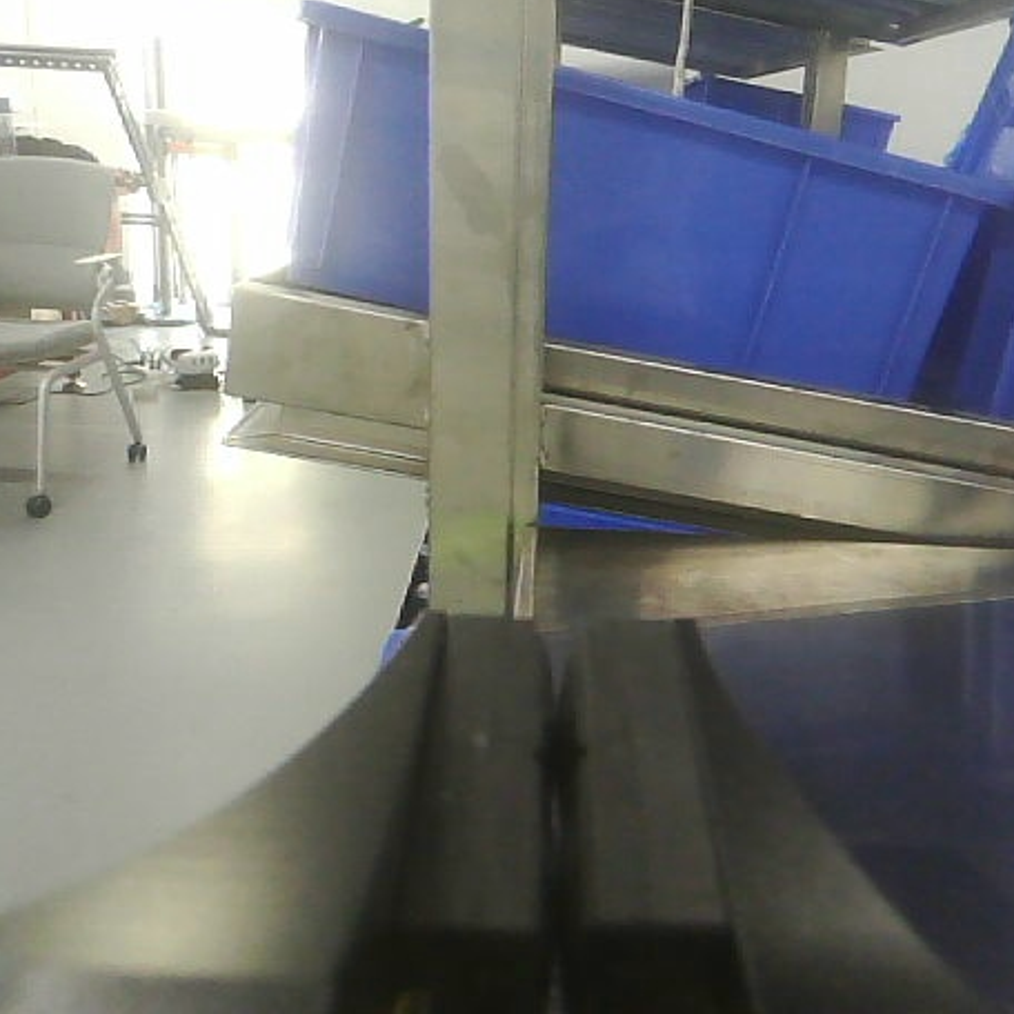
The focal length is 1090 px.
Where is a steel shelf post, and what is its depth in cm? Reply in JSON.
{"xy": [492, 281], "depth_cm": 59.6}
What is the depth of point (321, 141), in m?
0.669
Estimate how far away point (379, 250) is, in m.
0.675
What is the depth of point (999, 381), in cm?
71.5
